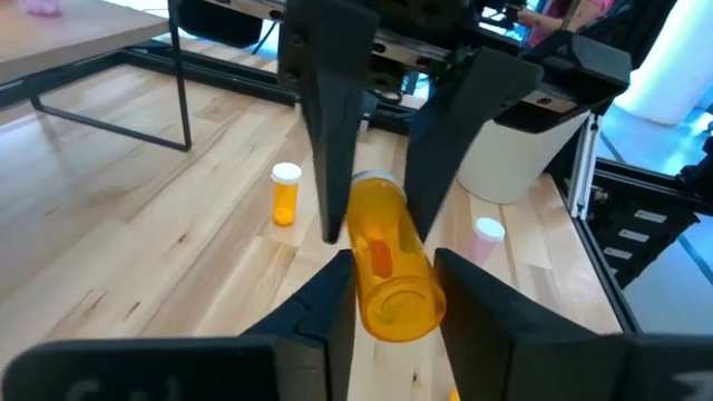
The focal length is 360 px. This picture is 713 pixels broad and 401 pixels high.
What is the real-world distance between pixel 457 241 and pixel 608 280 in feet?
0.572

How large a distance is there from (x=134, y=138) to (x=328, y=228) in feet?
1.356

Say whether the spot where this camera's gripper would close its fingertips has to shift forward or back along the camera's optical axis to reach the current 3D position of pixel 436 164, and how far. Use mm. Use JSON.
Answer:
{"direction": "forward", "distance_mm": 24}

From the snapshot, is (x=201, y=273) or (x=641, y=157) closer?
(x=201, y=273)

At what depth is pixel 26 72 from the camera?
23.3cm

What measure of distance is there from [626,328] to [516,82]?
336 mm

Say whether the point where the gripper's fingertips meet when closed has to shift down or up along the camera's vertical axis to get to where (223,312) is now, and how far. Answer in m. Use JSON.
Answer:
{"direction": "down", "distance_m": 0.065}

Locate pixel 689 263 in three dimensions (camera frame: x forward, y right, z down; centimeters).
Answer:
(200.1, 184.4, 33.4)

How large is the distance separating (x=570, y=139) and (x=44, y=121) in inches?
27.27

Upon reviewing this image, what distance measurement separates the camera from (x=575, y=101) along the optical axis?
16.1 cm

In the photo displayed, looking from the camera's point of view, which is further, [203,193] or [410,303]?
[203,193]

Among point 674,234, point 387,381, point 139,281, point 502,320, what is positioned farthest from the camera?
point 674,234

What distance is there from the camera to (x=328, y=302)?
71 mm

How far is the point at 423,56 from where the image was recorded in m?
0.148

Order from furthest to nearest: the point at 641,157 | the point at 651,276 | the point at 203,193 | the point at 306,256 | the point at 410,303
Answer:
1. the point at 641,157
2. the point at 651,276
3. the point at 203,193
4. the point at 306,256
5. the point at 410,303

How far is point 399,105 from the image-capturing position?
625 millimetres

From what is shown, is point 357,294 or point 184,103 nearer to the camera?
point 357,294

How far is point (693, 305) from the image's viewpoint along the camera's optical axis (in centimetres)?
172.6

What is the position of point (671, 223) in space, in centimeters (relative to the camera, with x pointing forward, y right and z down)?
(57.5, 50.2, 3.1)

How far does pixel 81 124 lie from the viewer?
1.430 ft

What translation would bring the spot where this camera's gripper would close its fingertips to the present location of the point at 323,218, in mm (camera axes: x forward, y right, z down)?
(17, -23, -14)

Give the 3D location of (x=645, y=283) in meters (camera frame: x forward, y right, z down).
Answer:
(1.785, 1.428, 0.399)

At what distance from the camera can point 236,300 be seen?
28.9cm

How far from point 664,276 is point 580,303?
6.690 feet

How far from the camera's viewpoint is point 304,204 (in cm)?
39.9

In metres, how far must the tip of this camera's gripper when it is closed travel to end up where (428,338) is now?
0.213

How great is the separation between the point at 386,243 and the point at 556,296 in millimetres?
330
